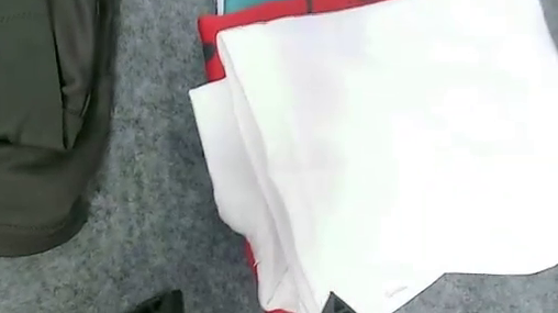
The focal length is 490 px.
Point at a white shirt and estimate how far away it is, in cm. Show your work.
Pixel: (382, 126)
Endpoints: (357, 6), (425, 288)
Span in the image = sqrt((425 - 357)**2 + (288 - 6)**2) = 290 px
Real span ~ 13.3 cm
Depth = focal length * real span / span in the image = 490 * 13.3 / 290 = 22.5 cm
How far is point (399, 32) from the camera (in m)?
0.223
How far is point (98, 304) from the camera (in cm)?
24.4
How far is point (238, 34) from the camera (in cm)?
20.6
